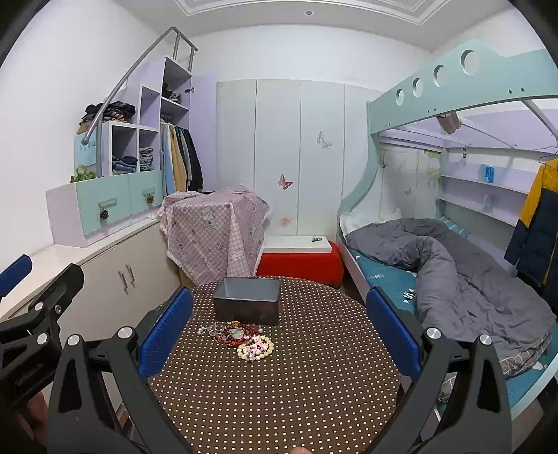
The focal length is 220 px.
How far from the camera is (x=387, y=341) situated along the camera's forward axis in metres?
0.08

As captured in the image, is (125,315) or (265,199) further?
(265,199)

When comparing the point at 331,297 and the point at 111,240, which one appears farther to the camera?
the point at 111,240

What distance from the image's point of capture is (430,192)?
5.907 ft

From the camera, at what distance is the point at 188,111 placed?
1607mm

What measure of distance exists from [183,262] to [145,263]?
30.7 centimetres

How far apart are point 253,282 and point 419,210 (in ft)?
6.70

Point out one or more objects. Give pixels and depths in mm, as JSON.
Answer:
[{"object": "grey duvet", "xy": [453, 272], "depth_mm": 754}, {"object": "jewelry", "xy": [241, 337], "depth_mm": 394}]

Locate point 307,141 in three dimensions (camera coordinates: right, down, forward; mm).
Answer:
(258, -749, 1765)

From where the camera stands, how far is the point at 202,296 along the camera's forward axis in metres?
0.54

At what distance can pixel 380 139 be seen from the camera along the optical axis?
66.29 inches

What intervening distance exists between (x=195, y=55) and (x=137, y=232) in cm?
183.5

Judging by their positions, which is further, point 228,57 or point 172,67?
point 228,57

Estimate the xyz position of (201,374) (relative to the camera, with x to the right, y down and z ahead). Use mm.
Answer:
(-134, 257, 296)

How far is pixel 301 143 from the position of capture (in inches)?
69.63

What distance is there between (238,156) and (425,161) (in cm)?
184.5

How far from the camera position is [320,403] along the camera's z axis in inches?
9.63

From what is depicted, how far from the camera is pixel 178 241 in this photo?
126.3 cm
